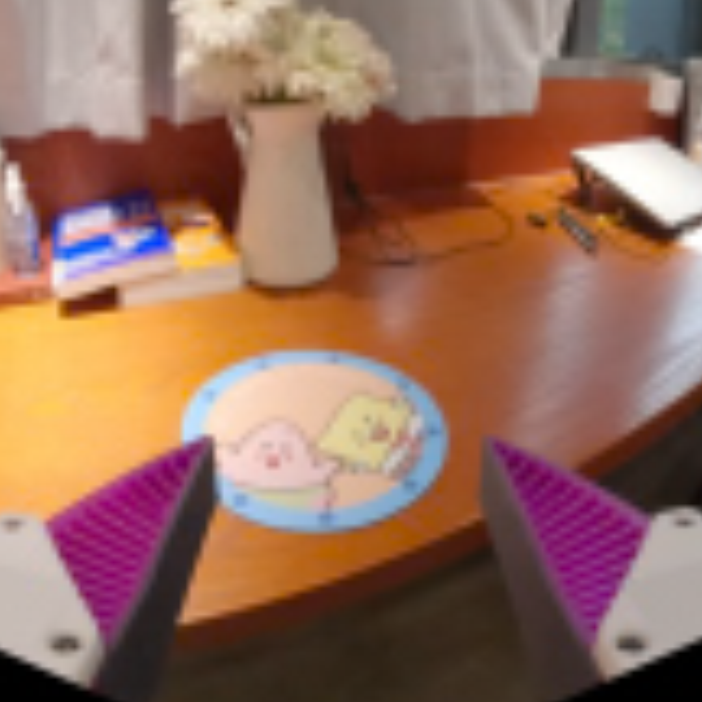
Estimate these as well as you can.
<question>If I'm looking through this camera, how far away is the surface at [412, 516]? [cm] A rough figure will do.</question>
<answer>From where the picture was taken, the surface at [412, 516] is about 40cm away.</answer>
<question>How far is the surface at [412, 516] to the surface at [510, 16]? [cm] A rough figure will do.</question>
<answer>In the real scene, the surface at [412, 516] and the surface at [510, 16] are separated by 71cm, point to point.</answer>
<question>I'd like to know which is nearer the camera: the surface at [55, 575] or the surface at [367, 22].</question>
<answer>Of the surface at [55, 575] and the surface at [367, 22], the one in front from the camera's view is the surface at [55, 575].</answer>
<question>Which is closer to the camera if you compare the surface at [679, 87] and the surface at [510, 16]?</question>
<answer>Between the surface at [510, 16] and the surface at [679, 87], the nearer to the camera turns out to be the surface at [510, 16].</answer>
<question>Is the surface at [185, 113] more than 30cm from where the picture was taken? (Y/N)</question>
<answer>Y</answer>
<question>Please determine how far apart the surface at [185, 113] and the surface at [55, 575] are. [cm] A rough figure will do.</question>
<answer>The distance from the surface at [185, 113] to the surface at [55, 575] is 64cm.</answer>
